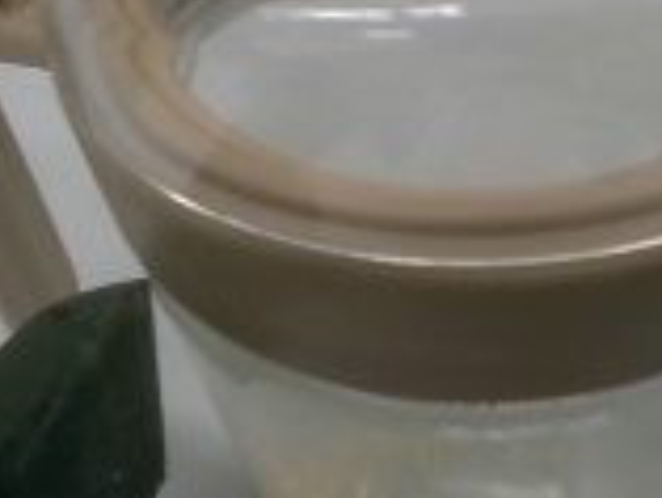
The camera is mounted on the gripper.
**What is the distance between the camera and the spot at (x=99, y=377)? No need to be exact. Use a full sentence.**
Measured from the camera, the spot at (x=99, y=377) is 3 inches away.

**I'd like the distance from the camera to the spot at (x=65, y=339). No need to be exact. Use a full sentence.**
The distance between the lens and the spot at (x=65, y=339) is 3 inches.

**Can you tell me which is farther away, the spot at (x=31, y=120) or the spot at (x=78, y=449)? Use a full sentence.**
Out of the spot at (x=31, y=120) and the spot at (x=78, y=449), the one further from the camera is the spot at (x=31, y=120).

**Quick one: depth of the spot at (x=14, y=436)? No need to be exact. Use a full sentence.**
Looking through the camera, the spot at (x=14, y=436) is about 3 inches away.

